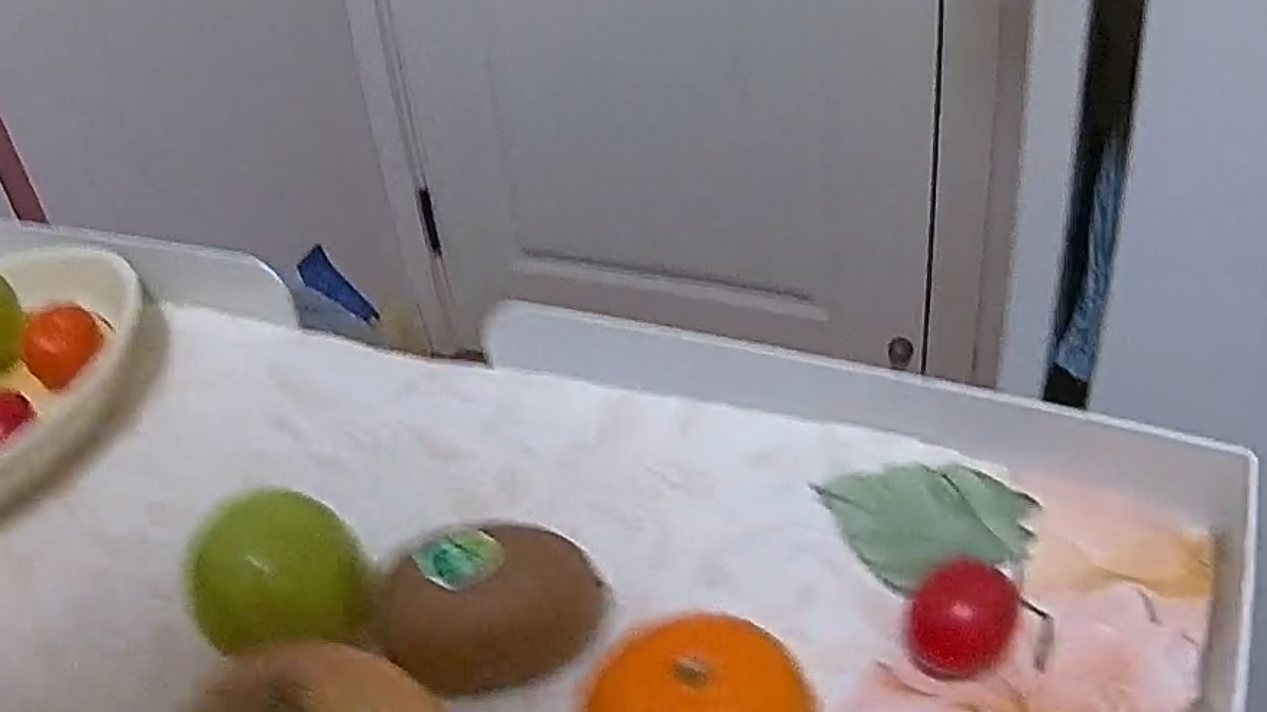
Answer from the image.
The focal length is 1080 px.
> If the robot exchanged the positions of the orange at (699, 709) and the kiwi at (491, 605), would the orange at (699, 709) appear on the left or right of the kiwi?
left
> Interpolating halfway from the kiwi toward the small red fruit at (963, 605), is the new point to the left or right of where you started?
right
> Suppose I rotate this shot 90° counterclockwise to make it portrait. Will the orange at (699, 709) sit lower or higher in the frame than the small red fruit at (963, 605)?
lower
